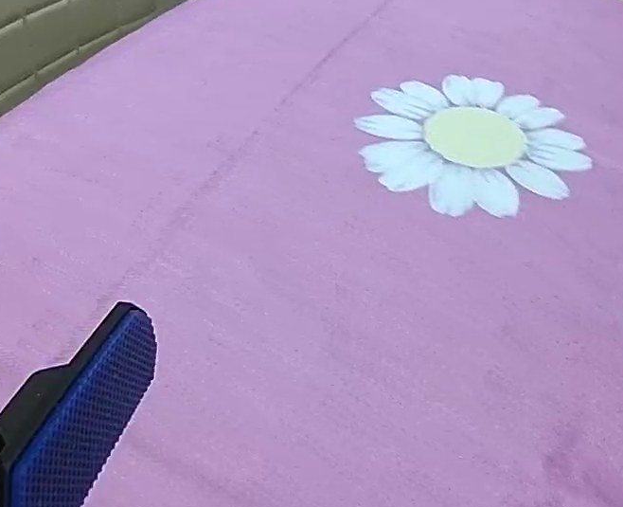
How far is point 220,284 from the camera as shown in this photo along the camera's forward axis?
24.8cm

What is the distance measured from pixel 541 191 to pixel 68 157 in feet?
0.845

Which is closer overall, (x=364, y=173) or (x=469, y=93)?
(x=364, y=173)

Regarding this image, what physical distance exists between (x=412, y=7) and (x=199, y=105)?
0.219m

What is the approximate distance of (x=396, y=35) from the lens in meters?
0.409

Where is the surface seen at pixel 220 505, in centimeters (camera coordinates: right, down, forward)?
(-3.2, 8.5, 18.3)

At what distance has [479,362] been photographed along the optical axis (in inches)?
8.82

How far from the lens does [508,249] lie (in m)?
0.266

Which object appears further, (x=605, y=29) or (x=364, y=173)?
(x=605, y=29)

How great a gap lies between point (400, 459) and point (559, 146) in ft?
0.720

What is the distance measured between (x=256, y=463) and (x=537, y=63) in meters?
0.344

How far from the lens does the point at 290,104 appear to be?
0.340 metres

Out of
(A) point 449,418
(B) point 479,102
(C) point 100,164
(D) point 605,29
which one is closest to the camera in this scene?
(A) point 449,418

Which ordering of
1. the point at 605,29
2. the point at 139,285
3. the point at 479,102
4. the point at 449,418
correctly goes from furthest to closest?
the point at 605,29 → the point at 479,102 → the point at 139,285 → the point at 449,418

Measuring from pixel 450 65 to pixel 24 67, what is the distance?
17.99 inches

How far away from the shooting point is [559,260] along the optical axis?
10.29 inches

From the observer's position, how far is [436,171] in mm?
305

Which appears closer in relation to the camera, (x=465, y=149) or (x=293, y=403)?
(x=293, y=403)

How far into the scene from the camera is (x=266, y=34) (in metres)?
0.403

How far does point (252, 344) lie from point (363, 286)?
5.5 centimetres

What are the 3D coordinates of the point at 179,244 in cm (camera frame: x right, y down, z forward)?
(-6.0, -0.3, 26.2)

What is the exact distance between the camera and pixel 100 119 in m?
0.324

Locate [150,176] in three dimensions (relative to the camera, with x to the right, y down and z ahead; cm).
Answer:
(-8.4, -3.7, 29.3)
